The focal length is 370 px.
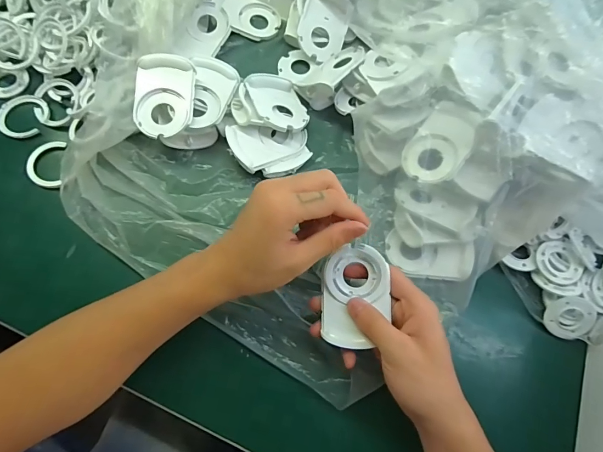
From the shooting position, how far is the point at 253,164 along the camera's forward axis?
0.368m

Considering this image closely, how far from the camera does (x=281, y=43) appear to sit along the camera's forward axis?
460 millimetres

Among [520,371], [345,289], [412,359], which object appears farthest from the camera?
[520,371]

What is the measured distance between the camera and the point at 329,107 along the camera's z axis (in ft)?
1.398

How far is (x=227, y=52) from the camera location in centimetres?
44.5

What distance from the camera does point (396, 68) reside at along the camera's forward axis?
15.08 inches

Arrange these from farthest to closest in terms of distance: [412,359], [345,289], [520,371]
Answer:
1. [520,371]
2. [345,289]
3. [412,359]

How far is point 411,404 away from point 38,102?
47.2 cm

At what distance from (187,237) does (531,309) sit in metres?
0.348

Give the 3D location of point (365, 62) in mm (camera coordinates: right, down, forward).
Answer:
(71, -180, 402)

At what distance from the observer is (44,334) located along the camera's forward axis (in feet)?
0.929

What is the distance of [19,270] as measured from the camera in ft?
1.148

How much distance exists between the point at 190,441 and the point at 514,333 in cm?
41.8

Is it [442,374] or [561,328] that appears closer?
[442,374]

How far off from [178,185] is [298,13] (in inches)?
9.71

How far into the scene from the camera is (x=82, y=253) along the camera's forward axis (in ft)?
1.151

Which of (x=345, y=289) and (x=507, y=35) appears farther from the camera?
(x=507, y=35)

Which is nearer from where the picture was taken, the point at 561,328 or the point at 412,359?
the point at 412,359

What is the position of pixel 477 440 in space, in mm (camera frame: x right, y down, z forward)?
(126, 154, 260)

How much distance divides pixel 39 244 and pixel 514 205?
18.47 inches

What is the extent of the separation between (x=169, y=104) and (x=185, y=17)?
4.35 inches

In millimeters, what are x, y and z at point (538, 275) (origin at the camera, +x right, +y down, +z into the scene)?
(241, 50, 369)

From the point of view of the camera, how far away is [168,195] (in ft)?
1.227
